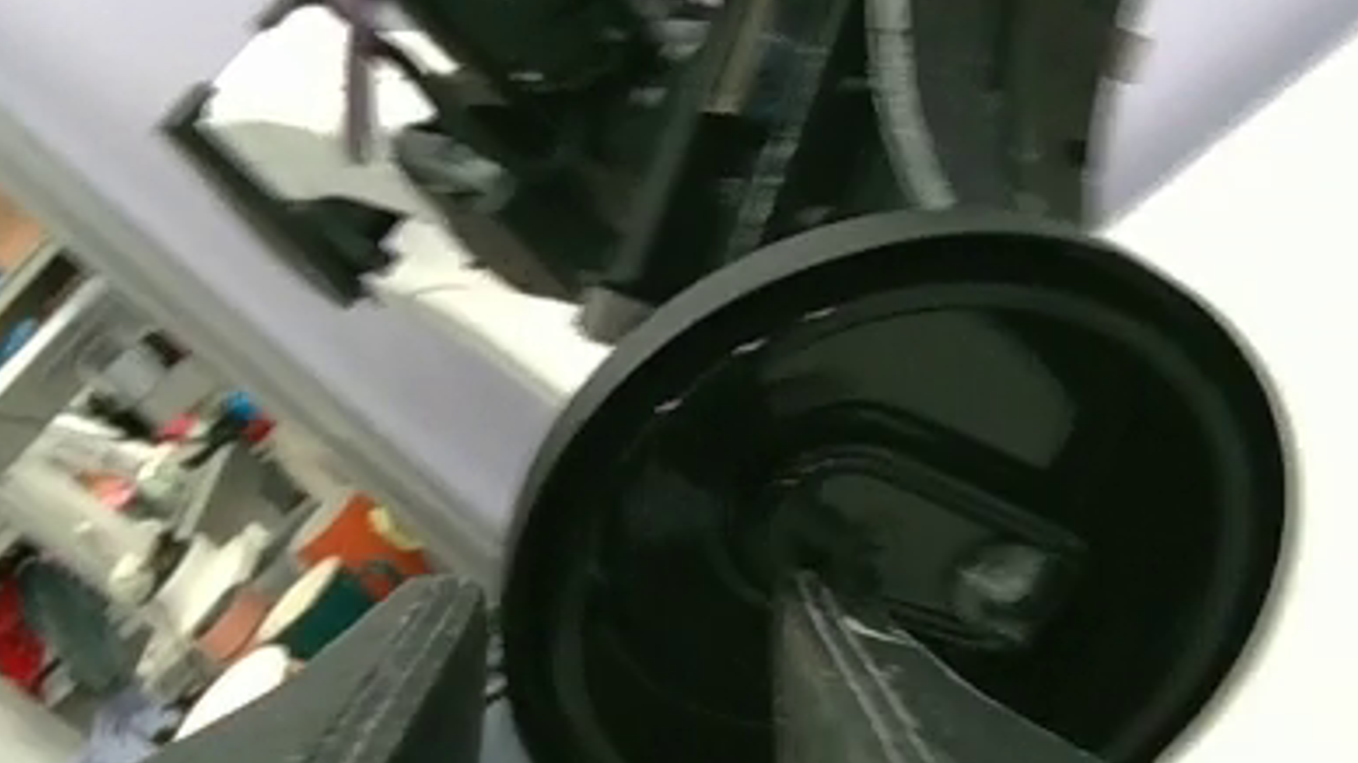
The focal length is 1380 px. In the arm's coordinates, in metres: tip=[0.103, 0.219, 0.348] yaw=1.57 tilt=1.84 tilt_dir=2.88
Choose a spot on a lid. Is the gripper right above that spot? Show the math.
Lid: at (904, 537)
Going straight down, the gripper lands at: (630, 567)
Error right in the image ≈ 0.023 m
Error up in the image ≈ 0.005 m
Image right, in the arm's axes = (cos(yaw), sin(yaw)) = (cos(1.57), sin(1.57)) = (0.001, 1.000)
Image up, in the arm's axes = (-sin(yaw), cos(yaw)) = (-1.000, 0.001)
Move = error right * image right + error up * image up = 0.023 * (0.001, 1.000) + 0.005 * (-1.000, 0.001) = (-0.005, 0.023) m
Goal = tip + move = (0.103, 0.219) + (-0.005, 0.023) = (0.098, 0.242) m
Length of the move = sqrt((-0.005)^2 + 0.023^2) = 0.024 m
Lined up (within 0.02 m)? 0.024 >= 0.02, so no
